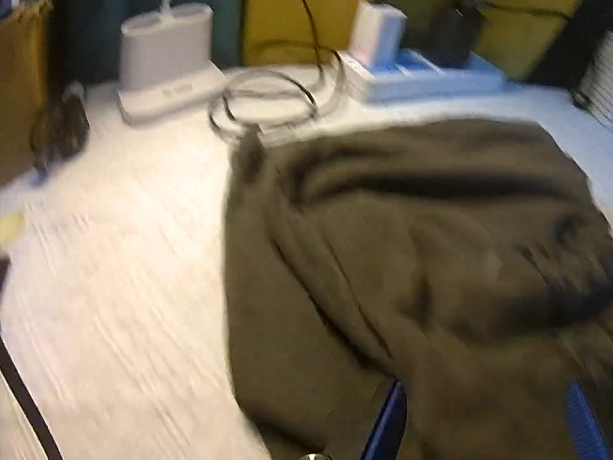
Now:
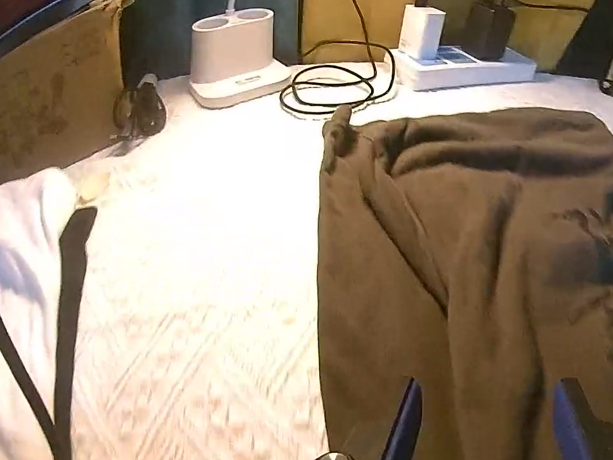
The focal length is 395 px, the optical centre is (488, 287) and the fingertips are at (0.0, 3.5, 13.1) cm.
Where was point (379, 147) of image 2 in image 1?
[284, 170]
